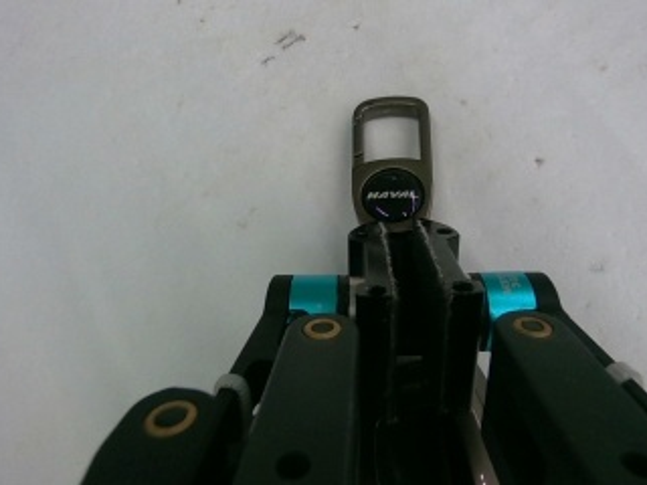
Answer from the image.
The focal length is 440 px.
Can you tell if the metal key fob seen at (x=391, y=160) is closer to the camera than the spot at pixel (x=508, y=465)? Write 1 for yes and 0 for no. 0
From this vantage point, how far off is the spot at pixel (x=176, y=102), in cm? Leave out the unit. 13.9
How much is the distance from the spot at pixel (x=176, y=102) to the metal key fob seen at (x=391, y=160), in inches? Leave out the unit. 3.1
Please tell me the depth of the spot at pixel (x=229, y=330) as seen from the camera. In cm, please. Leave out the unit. 11.9
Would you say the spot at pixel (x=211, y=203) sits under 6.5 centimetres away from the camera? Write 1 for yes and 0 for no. 0
